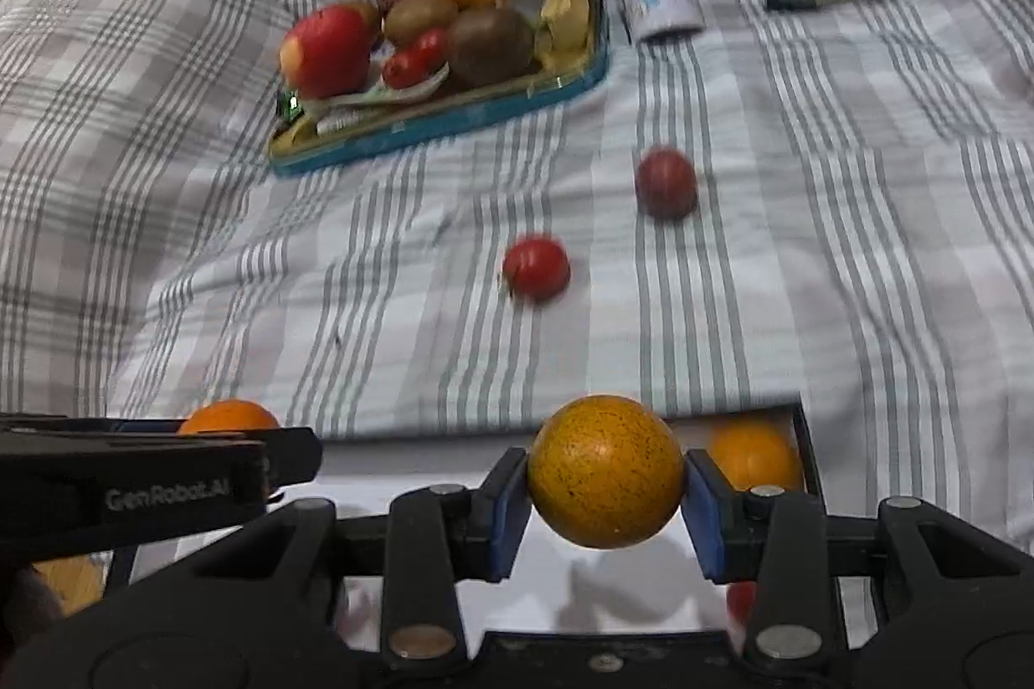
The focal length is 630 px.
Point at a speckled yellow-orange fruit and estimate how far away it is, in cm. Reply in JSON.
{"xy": [603, 465], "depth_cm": 12.3}
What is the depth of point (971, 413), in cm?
23.5
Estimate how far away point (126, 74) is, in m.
0.409
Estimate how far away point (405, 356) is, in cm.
32.2
